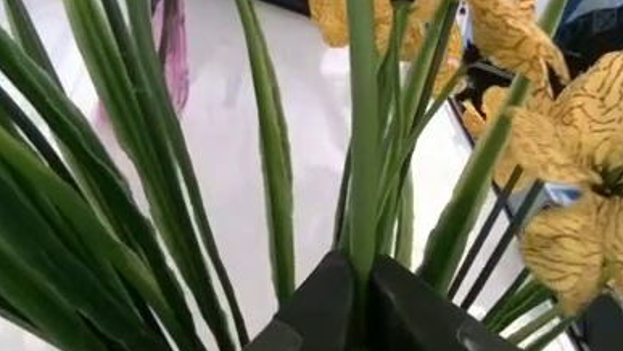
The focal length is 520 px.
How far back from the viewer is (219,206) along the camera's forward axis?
0.407 metres

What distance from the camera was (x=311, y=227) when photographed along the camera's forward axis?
0.432 metres

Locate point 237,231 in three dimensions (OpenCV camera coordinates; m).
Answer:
(-0.056, 0.042, 0.394)

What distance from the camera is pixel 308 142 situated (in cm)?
52.8

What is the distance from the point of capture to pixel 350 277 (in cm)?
9.1

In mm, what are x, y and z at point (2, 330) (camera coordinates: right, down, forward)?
(-161, 81, 267)

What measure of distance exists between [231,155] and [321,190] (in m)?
0.087

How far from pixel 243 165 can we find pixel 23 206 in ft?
1.140

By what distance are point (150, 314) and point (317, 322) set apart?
2.69 inches

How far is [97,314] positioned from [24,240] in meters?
0.023

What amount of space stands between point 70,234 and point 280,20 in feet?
2.185

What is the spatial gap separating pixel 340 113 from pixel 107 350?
49.8cm

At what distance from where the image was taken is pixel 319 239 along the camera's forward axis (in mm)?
425

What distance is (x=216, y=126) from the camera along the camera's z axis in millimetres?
488

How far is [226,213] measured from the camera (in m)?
0.403

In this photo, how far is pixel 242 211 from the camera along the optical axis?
41.2cm

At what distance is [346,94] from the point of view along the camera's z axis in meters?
0.649

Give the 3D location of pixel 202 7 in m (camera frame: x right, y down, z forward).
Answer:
(-0.142, -0.217, 0.678)
